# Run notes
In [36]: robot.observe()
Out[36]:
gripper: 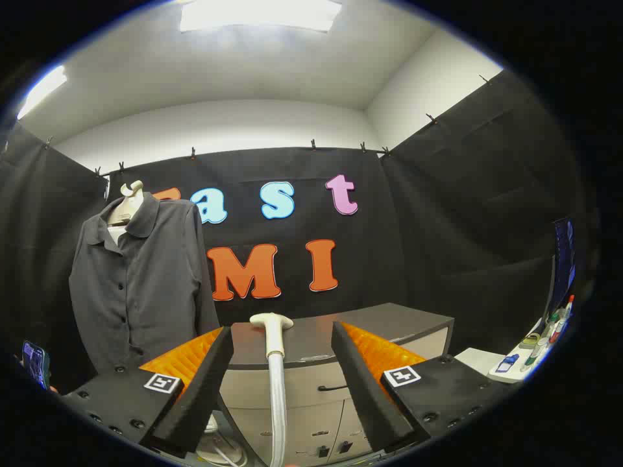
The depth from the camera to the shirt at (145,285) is 0.37 m.
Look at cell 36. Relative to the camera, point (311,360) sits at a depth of 0.34 m.
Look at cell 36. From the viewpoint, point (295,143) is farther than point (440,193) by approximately 0.95 m.
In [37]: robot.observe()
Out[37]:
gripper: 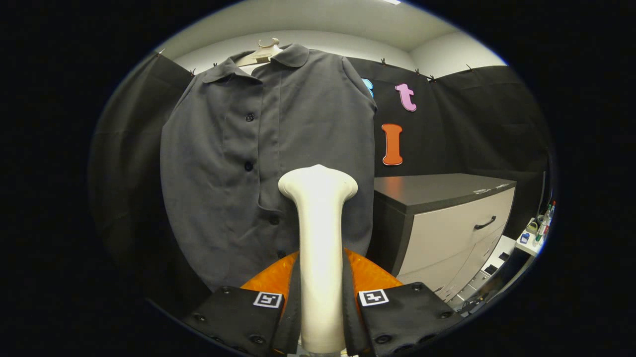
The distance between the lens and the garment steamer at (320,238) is 0.12 m.
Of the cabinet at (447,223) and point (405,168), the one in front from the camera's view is the cabinet at (447,223).
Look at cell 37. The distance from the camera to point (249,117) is 0.25 m.
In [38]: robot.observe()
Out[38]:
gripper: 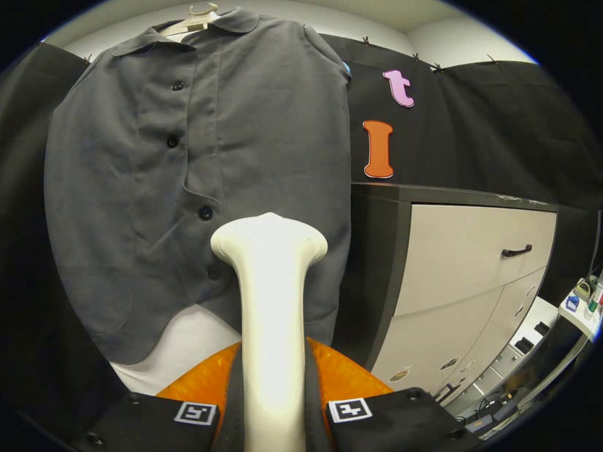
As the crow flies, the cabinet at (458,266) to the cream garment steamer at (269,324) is 0.28 m.
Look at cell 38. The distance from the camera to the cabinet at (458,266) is 0.27 m.
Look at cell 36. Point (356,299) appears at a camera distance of 1.19 m.
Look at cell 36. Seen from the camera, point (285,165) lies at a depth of 1.32 m.
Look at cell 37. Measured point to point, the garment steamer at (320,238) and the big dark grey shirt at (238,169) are 0.21 m apart.
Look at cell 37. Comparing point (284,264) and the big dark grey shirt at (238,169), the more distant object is the big dark grey shirt at (238,169).
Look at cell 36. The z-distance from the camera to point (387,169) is 1.51 m.
